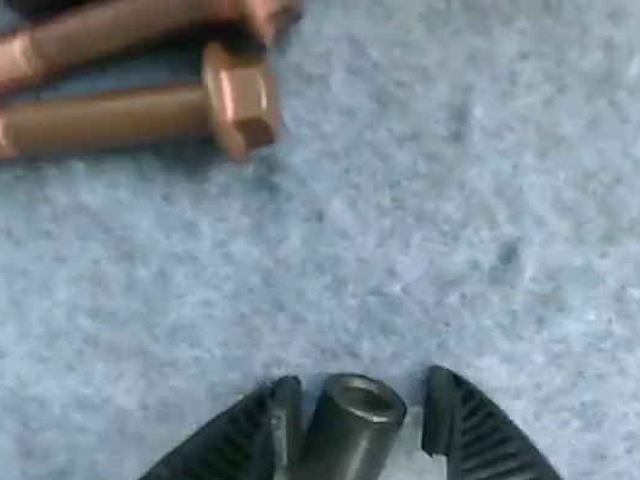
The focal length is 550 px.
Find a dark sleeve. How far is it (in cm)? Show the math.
Position in the image: (338, 469)
Opposite edges: (299, 445), (377, 478)
Apparent size = √((377 - 299)² + (478 - 445)²) = 85 px
Real size ≈ 1.7 cm
Depth = focal length × real size / apparent size = 550 × 1.7 / 85 = 11.0 cm
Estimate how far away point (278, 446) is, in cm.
10.7
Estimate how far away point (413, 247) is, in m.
0.11
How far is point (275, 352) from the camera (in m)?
0.12
